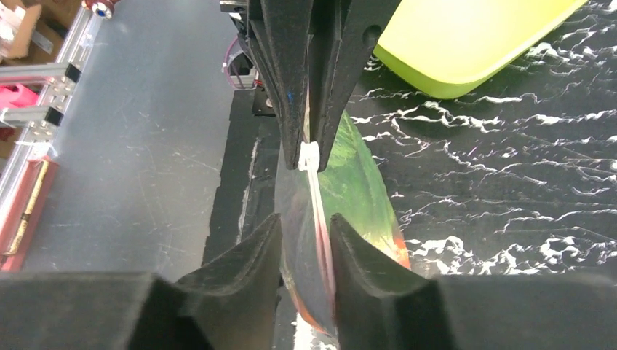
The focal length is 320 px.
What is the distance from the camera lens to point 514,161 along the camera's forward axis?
0.44m

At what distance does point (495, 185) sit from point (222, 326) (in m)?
0.47

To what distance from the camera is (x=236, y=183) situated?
0.51 m

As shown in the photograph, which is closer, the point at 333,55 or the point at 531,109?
the point at 333,55

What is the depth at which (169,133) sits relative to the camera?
1.889ft

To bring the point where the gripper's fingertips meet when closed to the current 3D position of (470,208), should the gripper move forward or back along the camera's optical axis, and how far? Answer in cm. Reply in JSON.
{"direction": "forward", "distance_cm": 28.1}

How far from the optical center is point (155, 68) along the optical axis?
646 mm

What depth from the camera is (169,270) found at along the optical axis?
0.48 m

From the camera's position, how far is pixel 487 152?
453 mm

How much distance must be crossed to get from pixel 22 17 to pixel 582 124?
2496mm

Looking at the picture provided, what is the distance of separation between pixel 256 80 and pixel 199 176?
19.8 cm

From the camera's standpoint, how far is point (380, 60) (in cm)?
52.7

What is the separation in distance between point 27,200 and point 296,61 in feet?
2.14

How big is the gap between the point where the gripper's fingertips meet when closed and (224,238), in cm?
36.4

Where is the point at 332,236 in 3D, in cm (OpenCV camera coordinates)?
(1.0, 2.3, 12.7)

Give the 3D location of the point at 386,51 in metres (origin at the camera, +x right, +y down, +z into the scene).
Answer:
(0.113, -0.185, 0.459)

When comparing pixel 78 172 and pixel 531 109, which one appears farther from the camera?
pixel 78 172

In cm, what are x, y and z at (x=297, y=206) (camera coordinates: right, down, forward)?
(-0.6, 1.5, 16.4)

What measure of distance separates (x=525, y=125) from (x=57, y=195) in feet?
2.62

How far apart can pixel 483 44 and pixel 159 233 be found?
61.1 cm

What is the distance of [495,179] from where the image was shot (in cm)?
43.7

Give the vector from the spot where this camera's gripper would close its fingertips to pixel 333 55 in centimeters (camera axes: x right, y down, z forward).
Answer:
(1.2, -7.1, -1.6)

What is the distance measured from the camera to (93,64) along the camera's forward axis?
68.9 centimetres

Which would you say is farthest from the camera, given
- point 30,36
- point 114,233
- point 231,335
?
point 30,36

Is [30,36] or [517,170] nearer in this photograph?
[517,170]

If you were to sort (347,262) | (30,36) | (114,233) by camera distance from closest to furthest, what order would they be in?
(347,262)
(114,233)
(30,36)

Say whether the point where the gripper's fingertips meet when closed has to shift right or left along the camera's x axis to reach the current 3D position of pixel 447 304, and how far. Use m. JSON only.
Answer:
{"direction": "right", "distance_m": 0.016}
